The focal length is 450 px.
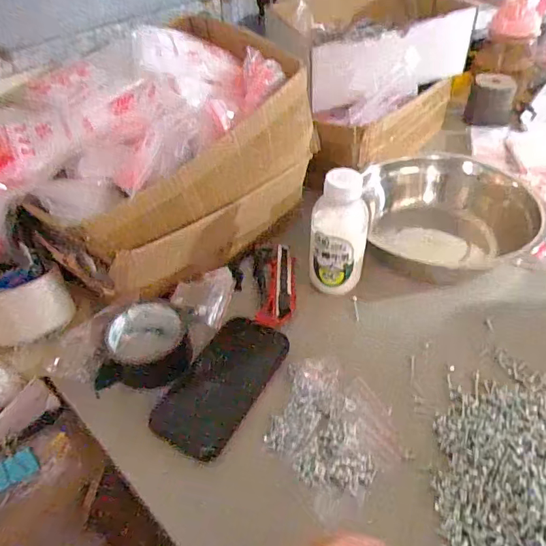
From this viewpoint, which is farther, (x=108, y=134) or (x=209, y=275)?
(x=209, y=275)

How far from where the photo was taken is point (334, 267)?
1.727 feet

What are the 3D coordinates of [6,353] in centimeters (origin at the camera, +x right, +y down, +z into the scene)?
(-28.6, 8.6, 47.7)

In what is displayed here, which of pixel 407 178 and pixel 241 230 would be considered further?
pixel 407 178

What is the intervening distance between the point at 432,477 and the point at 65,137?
0.491 m

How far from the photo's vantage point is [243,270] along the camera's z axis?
0.605m

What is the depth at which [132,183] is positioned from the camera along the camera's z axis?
43.6 centimetres

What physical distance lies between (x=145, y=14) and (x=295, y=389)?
57.8 cm

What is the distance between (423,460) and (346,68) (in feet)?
1.794

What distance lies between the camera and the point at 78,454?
0.528 meters

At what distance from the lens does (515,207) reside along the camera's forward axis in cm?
57.8

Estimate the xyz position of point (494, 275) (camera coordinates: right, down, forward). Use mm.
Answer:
(299, 4, 601)

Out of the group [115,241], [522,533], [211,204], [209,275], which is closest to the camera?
[522,533]

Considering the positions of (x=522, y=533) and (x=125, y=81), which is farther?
(x=125, y=81)

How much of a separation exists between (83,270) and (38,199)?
8.5 cm

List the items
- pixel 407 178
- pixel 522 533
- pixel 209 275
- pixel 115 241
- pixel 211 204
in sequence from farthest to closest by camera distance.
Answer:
1. pixel 407 178
2. pixel 209 275
3. pixel 211 204
4. pixel 115 241
5. pixel 522 533

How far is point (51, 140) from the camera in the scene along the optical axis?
471 millimetres

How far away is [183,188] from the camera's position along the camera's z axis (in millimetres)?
473

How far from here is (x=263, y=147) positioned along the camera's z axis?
1.709 ft

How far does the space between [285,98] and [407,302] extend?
0.294 metres

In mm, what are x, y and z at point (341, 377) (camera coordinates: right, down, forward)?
(72, 109, 466)

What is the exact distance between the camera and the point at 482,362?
19.05 inches

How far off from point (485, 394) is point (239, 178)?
1.159 ft
